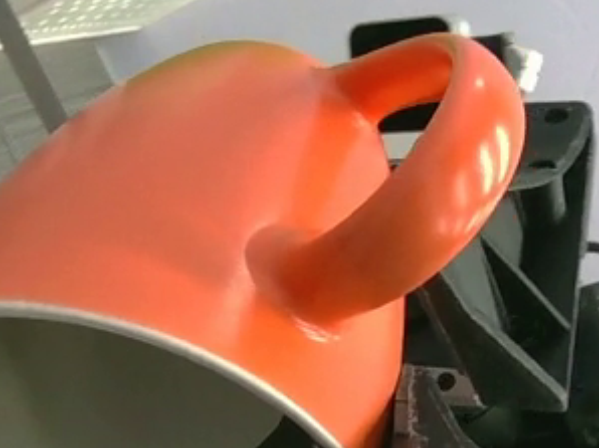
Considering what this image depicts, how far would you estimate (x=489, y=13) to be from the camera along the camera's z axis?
2.117ft

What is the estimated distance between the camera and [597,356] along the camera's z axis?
10.95 inches

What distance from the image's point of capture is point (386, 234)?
0.098 metres

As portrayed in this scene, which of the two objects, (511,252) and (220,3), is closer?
(511,252)

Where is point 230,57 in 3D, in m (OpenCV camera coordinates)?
(-0.012, -0.030, 0.149)

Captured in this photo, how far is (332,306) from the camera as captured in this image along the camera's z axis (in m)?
0.105

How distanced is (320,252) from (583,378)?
208 mm

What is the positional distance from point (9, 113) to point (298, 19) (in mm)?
263

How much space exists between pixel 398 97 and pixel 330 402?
0.203 ft

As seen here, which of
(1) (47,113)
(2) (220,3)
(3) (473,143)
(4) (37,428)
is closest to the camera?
(3) (473,143)

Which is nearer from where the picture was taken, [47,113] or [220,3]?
[47,113]

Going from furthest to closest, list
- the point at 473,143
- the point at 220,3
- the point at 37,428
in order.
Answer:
the point at 220,3 → the point at 37,428 → the point at 473,143

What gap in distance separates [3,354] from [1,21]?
26.0 cm

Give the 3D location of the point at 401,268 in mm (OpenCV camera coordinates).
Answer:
(13, 6, 99)

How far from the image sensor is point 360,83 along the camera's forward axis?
0.144 m

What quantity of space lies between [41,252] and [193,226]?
0.020m

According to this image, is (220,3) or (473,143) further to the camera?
(220,3)

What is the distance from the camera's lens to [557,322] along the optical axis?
0.223 metres

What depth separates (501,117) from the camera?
0.338 feet

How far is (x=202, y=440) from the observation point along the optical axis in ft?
0.506

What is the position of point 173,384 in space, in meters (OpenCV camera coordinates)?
(-0.025, 0.032, 0.159)

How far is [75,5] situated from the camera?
1.696 ft
